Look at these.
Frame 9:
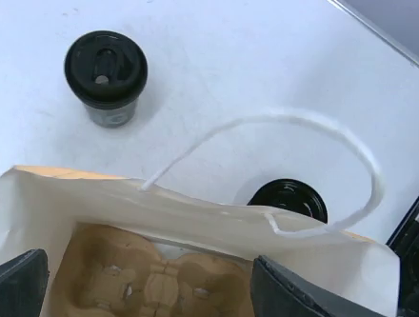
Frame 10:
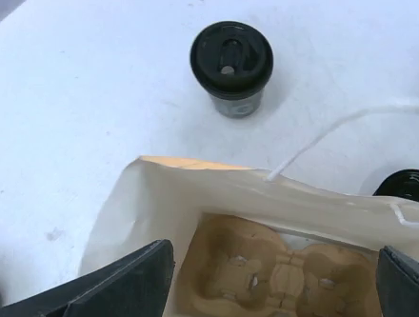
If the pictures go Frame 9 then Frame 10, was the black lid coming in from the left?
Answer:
yes
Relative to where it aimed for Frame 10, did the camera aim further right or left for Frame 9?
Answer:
right
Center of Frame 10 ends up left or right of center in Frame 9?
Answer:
left
